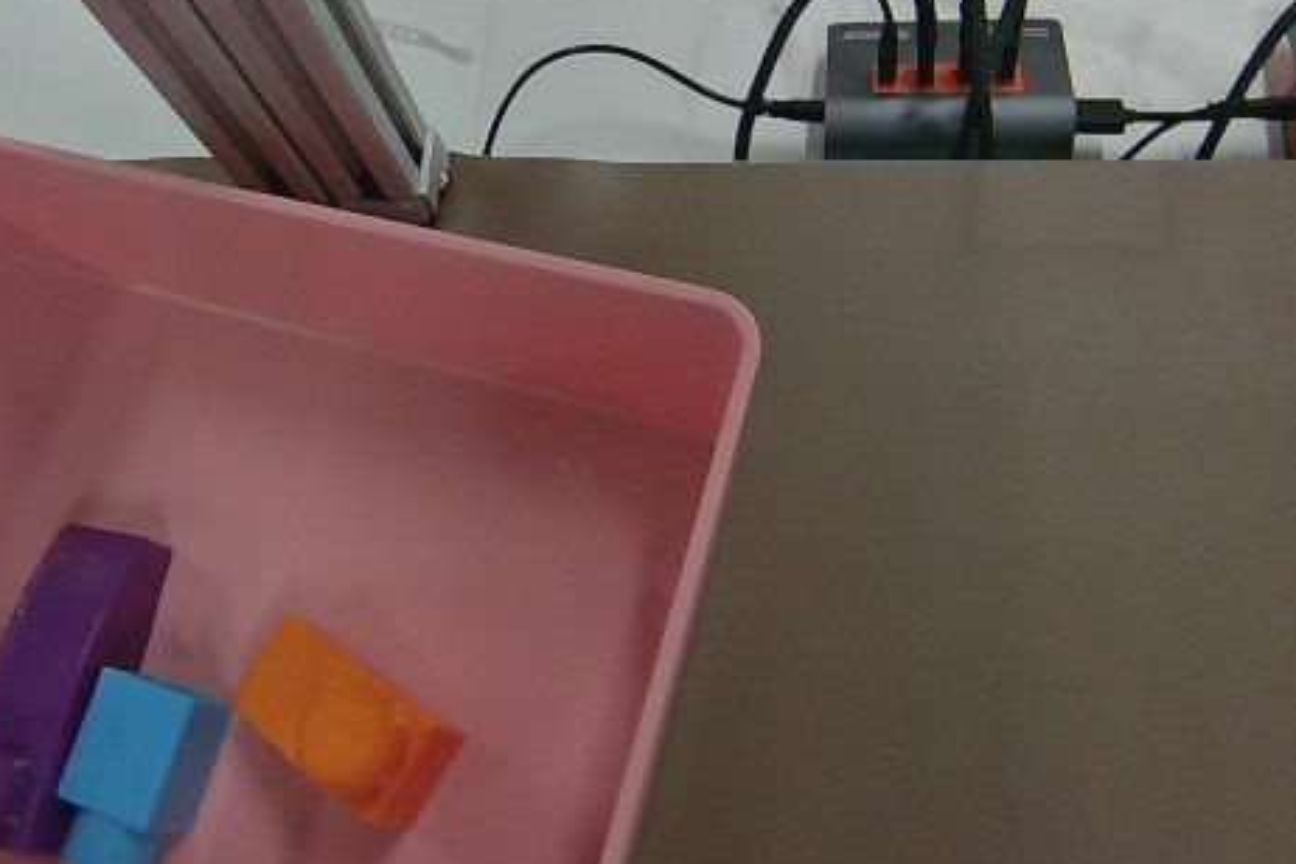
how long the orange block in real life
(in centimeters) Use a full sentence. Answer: End to end, the orange block spans about 6.4 centimetres.
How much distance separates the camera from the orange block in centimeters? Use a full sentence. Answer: From where the picture was taken, the orange block is about 34.2 centimetres away.
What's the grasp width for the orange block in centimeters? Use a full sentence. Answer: The orange block measures 3.2 centimetres across.
